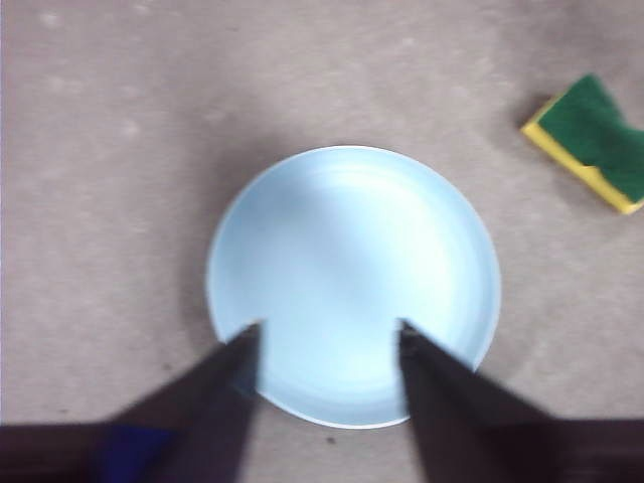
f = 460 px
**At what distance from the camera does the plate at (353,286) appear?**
Close to 33.3 centimeters.

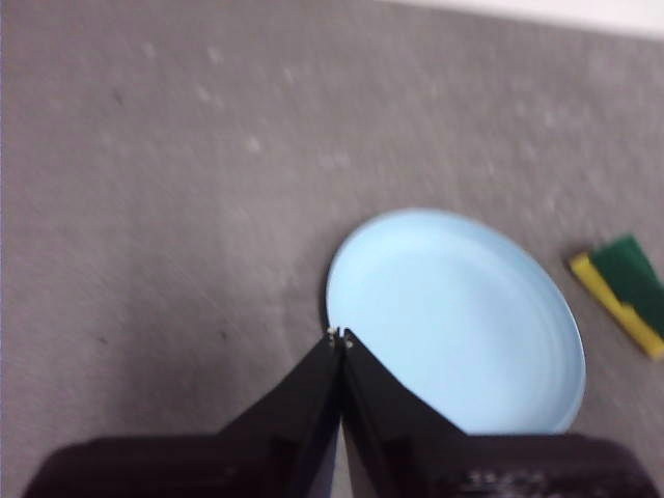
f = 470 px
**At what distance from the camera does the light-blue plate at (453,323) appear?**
Close to 36.5 centimeters.

